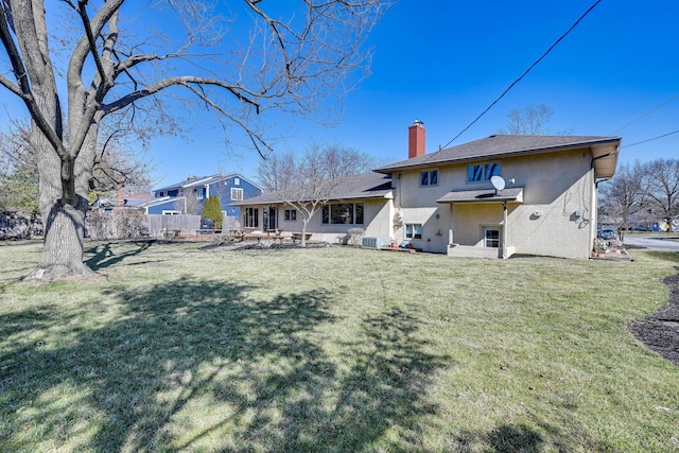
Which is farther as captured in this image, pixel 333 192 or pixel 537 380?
pixel 333 192

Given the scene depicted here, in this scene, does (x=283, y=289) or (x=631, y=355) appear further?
(x=283, y=289)

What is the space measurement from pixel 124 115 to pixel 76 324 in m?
6.72

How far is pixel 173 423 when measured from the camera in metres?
2.21

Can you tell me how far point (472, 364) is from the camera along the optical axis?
3.21 meters

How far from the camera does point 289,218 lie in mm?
21438

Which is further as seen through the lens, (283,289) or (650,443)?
(283,289)

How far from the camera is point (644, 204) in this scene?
33219 mm

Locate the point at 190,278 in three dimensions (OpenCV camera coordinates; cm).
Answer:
(-360, 126, 740)

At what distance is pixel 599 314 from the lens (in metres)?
4.87

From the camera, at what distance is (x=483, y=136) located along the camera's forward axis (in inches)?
642

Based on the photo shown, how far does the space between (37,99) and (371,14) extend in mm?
6536

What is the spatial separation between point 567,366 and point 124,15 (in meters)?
10.9

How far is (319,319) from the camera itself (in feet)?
15.0

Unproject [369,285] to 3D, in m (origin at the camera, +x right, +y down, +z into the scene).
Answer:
(0.69, 1.35, 6.94)

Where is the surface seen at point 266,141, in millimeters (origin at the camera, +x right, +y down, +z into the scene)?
(-1901, -2220, 8008)

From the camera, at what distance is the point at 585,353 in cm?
348

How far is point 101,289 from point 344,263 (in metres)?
6.41

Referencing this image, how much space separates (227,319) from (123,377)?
1.71 meters

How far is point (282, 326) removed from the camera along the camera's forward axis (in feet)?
14.0

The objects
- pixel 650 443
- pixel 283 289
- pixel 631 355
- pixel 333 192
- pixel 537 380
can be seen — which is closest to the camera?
pixel 650 443

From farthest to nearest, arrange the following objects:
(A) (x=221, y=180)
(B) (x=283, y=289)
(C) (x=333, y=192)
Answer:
1. (A) (x=221, y=180)
2. (C) (x=333, y=192)
3. (B) (x=283, y=289)

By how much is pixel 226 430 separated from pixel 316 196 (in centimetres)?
1474
